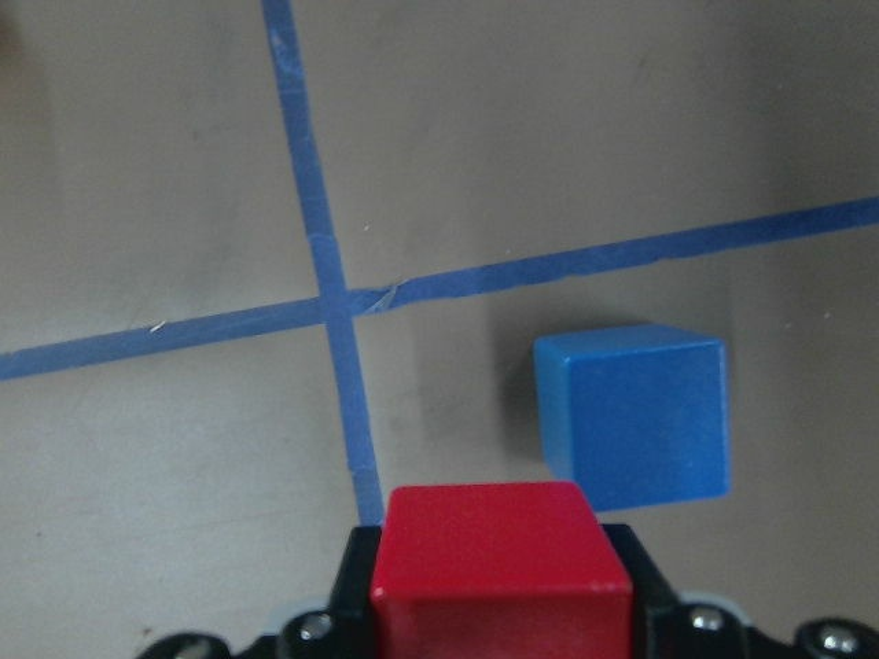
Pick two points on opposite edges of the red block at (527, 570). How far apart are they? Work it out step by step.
Real span ≈ 4.9 cm
Endpoints: (374, 570), (626, 570)
Span in pixels = 626 - 374 = 252 px
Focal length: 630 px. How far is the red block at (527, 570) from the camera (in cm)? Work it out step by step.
Distance = focal length · real span / span in pixels = 630 · 4.9 / 252 = 12.2 cm
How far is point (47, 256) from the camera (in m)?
0.23
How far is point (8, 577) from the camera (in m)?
0.24
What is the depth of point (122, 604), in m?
0.24
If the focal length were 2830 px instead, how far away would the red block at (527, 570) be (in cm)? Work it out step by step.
Distance = focal length · real span / span in pixels = 2830 · 4.9 / 252 = 55.0 cm
